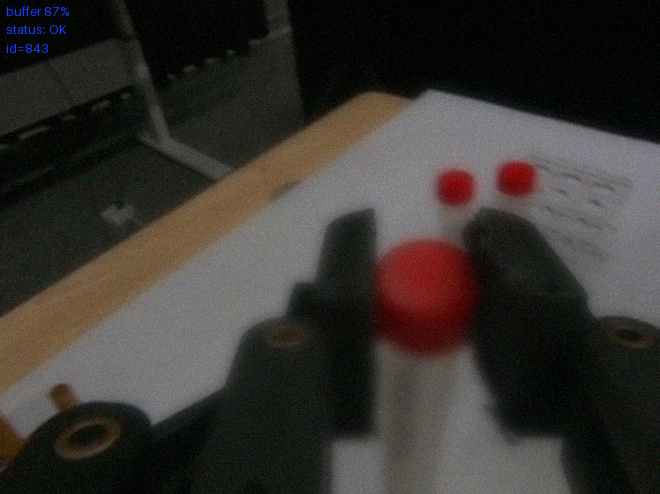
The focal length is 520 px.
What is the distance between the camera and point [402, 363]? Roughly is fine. 9 cm
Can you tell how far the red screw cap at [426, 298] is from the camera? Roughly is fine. 8 cm
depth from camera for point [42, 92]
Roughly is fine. 156 cm
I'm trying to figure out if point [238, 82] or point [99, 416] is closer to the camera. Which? Point [99, 416]
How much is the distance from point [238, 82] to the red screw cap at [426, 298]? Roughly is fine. 234 cm
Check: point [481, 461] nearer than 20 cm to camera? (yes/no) No
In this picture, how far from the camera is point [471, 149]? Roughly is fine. 53 cm
